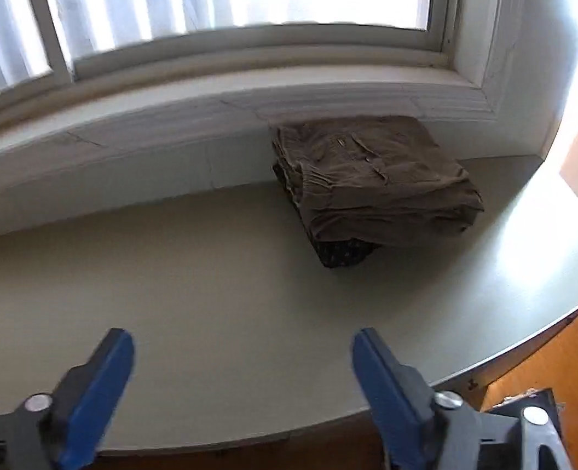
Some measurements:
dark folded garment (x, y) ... (344,251)
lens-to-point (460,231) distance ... 43.2cm
